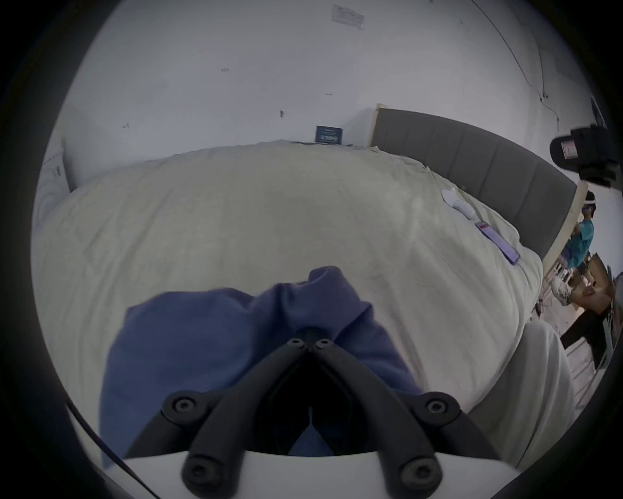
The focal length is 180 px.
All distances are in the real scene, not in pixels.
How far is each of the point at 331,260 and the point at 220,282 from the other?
131mm

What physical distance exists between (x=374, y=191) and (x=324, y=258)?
0.888ft

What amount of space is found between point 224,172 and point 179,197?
0.15 m

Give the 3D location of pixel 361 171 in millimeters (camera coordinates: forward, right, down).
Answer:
(515, 151, -240)

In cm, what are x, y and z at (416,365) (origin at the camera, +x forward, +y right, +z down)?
(13.3, 9.7, 10.8)

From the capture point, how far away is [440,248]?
0.28 metres

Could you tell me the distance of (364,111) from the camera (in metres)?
0.96

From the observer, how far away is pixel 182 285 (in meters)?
0.17

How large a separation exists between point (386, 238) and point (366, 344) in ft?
0.61

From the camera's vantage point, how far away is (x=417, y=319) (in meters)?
0.17

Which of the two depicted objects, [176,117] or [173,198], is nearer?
[173,198]

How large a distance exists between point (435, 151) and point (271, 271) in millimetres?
826

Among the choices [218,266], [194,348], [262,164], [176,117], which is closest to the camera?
[194,348]

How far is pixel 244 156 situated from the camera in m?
0.57

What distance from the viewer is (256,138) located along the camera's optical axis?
0.91m

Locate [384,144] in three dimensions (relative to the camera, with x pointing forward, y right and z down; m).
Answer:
(0.895, 0.417, -0.608)

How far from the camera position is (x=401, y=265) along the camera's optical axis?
0.23m

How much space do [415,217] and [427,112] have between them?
1439 mm

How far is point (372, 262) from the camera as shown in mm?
231

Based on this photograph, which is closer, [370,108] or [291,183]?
[291,183]

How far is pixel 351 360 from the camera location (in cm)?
7.4

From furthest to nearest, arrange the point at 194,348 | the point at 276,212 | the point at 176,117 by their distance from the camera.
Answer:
the point at 176,117 > the point at 276,212 > the point at 194,348

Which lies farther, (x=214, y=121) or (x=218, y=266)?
(x=214, y=121)
